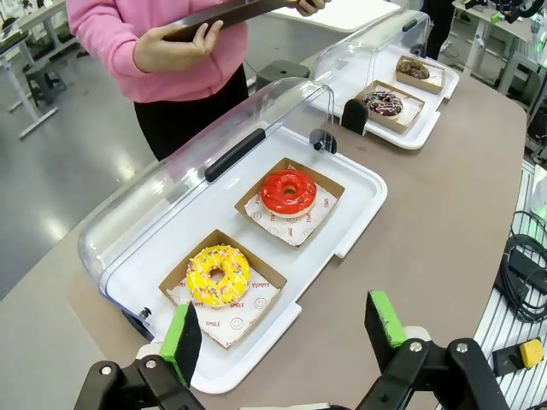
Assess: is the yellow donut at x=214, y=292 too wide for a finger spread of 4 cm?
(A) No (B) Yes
(B)
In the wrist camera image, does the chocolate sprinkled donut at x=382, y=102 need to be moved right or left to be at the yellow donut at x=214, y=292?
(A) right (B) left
(B)
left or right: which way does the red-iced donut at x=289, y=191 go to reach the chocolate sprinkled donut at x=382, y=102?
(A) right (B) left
(A)
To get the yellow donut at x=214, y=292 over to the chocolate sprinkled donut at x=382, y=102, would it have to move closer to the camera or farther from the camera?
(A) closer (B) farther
(B)
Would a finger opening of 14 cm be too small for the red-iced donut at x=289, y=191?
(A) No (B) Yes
(A)
